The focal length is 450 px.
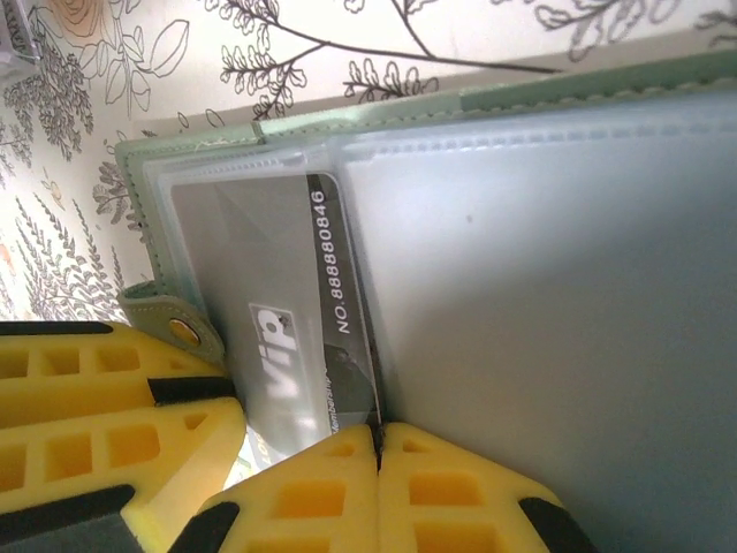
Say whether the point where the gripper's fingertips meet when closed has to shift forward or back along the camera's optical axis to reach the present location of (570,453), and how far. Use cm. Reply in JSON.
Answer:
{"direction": "back", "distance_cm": 2.4}

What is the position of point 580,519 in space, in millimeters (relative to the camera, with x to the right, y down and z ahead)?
(34, 39, 72)

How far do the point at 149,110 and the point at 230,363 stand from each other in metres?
0.070

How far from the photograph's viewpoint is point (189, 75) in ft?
0.335

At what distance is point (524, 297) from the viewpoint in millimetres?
66

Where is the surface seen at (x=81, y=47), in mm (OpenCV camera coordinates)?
(-84, -66, 128)

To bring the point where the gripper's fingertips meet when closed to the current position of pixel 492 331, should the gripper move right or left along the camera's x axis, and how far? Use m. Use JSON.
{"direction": "right", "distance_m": 0.018}

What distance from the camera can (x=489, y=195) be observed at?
0.210ft

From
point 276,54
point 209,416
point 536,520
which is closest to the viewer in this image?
point 536,520

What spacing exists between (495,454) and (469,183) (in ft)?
0.155

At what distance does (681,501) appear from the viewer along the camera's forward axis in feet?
0.203

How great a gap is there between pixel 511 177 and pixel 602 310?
0.022 m

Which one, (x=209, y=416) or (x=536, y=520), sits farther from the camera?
(x=209, y=416)

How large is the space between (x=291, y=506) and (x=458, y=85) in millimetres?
69

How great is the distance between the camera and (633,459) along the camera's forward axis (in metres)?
0.064

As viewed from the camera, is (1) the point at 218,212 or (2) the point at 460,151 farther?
(1) the point at 218,212

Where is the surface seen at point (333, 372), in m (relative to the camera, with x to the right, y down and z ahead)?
(-0.008, 0.020, 0.094)

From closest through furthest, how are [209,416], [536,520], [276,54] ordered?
[536,520] < [276,54] < [209,416]

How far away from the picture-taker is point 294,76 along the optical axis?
0.083 m

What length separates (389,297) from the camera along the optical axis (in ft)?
0.265

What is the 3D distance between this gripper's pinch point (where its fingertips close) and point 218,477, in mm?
45

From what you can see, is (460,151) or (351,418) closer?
(460,151)

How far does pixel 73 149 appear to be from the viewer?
0.509 feet

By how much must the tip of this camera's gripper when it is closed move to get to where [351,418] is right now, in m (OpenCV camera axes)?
(-0.005, -0.005, 0.002)

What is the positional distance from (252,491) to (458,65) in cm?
6.8

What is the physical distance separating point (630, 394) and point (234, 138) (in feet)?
0.283

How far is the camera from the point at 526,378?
0.070 metres
